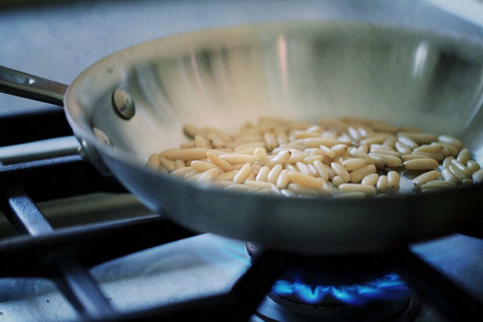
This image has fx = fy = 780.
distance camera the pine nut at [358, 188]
Roughly 0.285m from the viewpoint.
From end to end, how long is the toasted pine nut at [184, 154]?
Roughly 0.018m at its longest.
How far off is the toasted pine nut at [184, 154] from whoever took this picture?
0.302m, roughly.
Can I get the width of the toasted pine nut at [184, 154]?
Around 0.005m, I'd say.
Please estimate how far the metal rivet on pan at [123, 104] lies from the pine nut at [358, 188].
Estimated: 0.097m.
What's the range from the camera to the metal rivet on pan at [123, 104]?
The metal rivet on pan at [123, 104] sits about 0.305m away.
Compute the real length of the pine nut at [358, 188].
0.014m, roughly.
